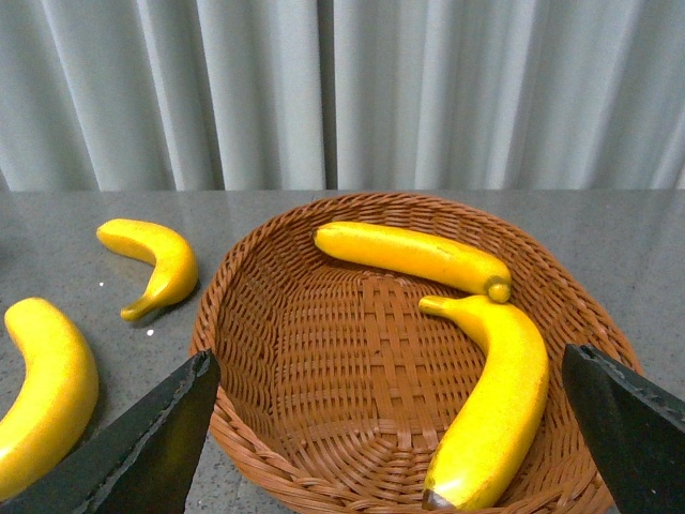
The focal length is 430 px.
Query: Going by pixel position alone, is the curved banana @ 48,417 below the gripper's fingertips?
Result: yes
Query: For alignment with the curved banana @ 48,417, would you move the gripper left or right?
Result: left
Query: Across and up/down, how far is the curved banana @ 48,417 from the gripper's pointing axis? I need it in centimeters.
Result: left 17.4 centimeters and down 12.5 centimeters
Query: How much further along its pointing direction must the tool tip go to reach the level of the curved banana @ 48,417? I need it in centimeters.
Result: around 8.6 centimeters
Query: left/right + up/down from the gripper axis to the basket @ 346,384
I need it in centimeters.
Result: left 0.6 centimeters and down 14.7 centimeters
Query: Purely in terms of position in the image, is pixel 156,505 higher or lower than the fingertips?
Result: lower
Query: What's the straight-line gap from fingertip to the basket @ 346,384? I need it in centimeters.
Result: around 19.9 centimeters
